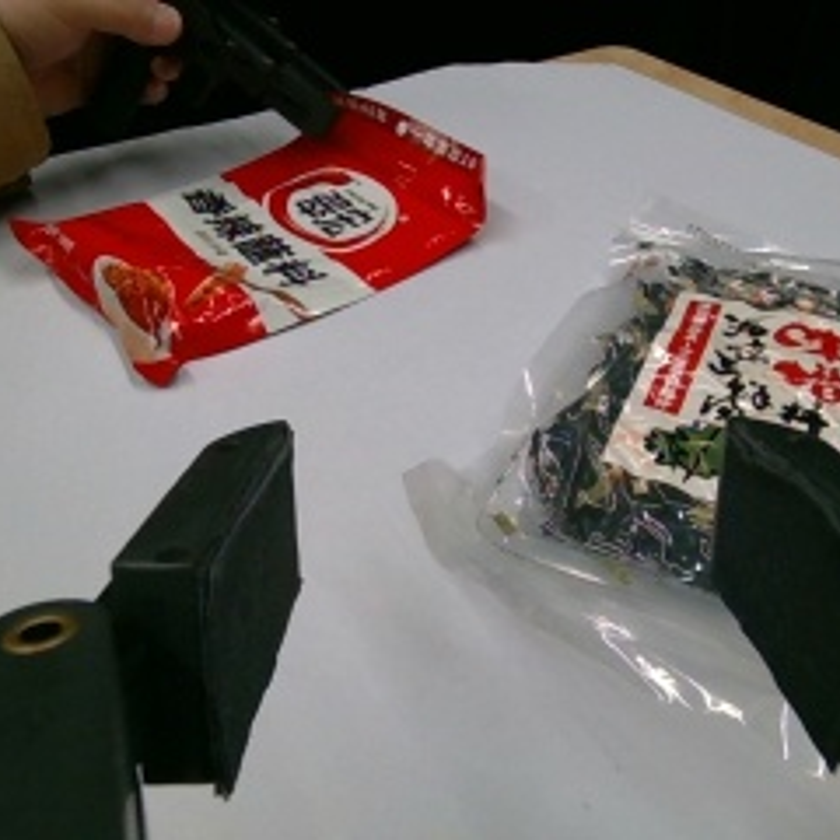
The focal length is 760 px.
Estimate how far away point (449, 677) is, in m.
0.222
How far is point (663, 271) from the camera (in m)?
0.355
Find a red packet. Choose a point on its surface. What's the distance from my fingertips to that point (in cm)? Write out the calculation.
Where the fingertips would meet: at (503, 465), depth ≈ 11.2 cm
Red packet: at (215, 264), depth ≈ 37.1 cm
Ahead = object depth - fingertip depth = 37.1 - 11.2 = 25.9 cm
Right of the fingertips ≈ -12.0 cm
Down from the fingertips ≈ -8.3 cm
Distance = √(ahead² + right² + down²) = √(25.9² + (-12.0)² + (-8.3)²) = 29.7 cm
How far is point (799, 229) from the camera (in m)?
0.397
